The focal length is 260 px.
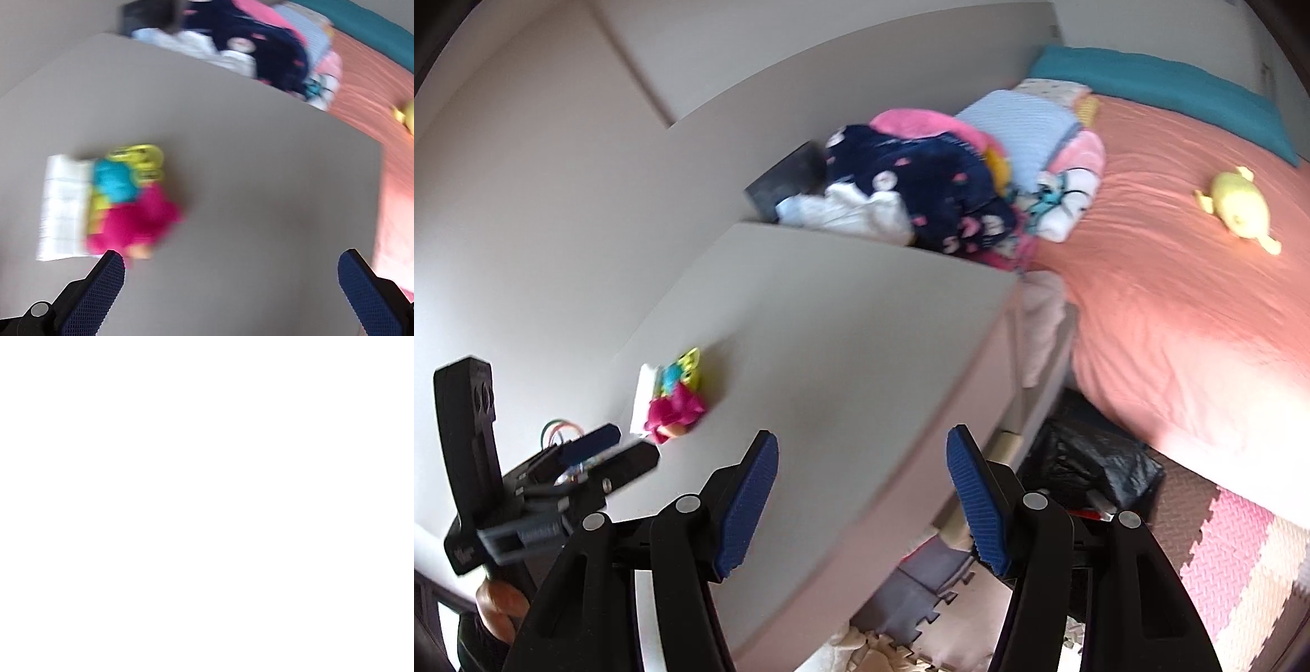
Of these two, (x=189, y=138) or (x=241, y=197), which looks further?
(x=189, y=138)

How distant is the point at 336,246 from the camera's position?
20.0 centimetres

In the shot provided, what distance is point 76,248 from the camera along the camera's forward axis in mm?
146

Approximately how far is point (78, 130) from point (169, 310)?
197 mm

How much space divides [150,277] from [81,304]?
106mm

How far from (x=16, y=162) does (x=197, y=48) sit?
390 millimetres

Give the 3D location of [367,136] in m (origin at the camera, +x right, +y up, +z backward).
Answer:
(0.210, 0.045, -0.301)

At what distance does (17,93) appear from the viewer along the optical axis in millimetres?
288

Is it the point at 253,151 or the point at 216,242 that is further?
the point at 253,151

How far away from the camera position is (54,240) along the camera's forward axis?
0.481ft

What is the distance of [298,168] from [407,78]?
1.608 m

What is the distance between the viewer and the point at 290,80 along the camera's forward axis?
47.4cm

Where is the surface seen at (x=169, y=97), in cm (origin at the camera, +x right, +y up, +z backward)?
(-4.5, 8.2, -29.7)

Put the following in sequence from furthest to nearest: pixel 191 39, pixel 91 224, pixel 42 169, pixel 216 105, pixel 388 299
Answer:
1. pixel 191 39
2. pixel 216 105
3. pixel 42 169
4. pixel 91 224
5. pixel 388 299

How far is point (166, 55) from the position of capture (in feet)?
1.173

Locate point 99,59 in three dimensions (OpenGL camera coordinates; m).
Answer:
(-0.160, 0.160, -0.341)

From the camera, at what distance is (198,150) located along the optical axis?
0.250m

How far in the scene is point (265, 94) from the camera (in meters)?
0.322

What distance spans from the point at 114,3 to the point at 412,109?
3.590 feet

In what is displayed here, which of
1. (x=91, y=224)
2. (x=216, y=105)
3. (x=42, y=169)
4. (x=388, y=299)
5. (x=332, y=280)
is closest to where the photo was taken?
(x=388, y=299)

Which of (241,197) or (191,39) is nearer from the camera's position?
(241,197)

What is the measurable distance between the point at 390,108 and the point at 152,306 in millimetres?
1169

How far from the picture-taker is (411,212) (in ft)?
2.074
